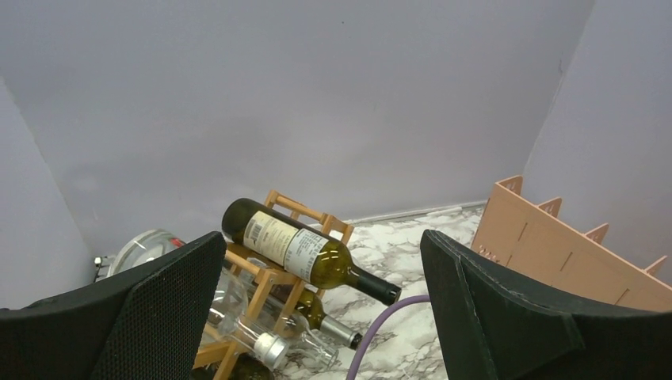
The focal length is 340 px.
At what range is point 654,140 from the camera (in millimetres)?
732

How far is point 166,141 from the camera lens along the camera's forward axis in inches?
27.07

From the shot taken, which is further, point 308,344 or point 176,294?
point 308,344

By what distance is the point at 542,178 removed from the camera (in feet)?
3.314

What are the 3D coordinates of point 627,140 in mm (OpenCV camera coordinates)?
(663, -124, 781)

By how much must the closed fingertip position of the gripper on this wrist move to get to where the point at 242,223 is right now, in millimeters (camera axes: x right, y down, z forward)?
(-140, 26, 376)

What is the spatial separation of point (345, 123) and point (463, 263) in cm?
70.4

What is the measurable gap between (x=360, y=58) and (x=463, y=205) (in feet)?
1.855

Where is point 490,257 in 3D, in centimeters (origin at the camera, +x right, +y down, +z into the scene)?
(29.6, 12.4, 66.7)

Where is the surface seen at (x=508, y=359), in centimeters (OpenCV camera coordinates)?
(3.9, 3.8, 7.8)

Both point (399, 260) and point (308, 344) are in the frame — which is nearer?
point (308, 344)

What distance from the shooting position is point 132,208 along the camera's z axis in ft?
2.449

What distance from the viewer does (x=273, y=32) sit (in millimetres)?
635

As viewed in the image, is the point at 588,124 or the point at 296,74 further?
the point at 588,124

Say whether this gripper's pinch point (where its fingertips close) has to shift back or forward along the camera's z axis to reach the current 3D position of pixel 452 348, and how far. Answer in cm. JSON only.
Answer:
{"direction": "back", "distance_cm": 3.5}

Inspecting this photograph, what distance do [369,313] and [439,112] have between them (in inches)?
19.91

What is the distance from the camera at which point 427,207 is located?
1.023 meters

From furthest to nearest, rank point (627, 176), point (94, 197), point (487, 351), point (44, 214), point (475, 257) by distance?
point (627, 176) → point (94, 197) → point (44, 214) → point (475, 257) → point (487, 351)

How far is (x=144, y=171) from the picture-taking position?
709 millimetres

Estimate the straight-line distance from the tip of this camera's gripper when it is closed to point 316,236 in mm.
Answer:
343

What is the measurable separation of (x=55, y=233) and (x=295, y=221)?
0.483 metres

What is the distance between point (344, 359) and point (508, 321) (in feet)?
1.952

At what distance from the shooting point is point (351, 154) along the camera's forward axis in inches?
33.00

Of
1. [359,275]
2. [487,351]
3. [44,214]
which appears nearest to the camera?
[487,351]

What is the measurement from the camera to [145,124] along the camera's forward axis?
25.88 inches

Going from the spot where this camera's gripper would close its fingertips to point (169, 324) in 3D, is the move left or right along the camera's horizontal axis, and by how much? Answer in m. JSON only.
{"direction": "left", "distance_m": 0.041}

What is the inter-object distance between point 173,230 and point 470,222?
2.556 feet
